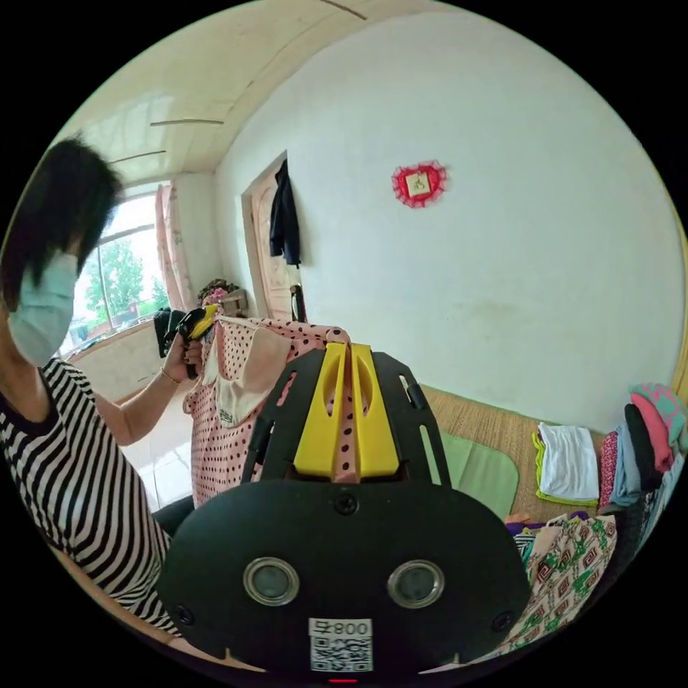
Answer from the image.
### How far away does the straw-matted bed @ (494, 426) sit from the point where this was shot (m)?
Around 0.666 metres.

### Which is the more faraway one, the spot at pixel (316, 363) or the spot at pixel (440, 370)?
The spot at pixel (440, 370).

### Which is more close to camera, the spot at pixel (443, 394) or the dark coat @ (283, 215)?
Pretty sure it's the spot at pixel (443, 394).

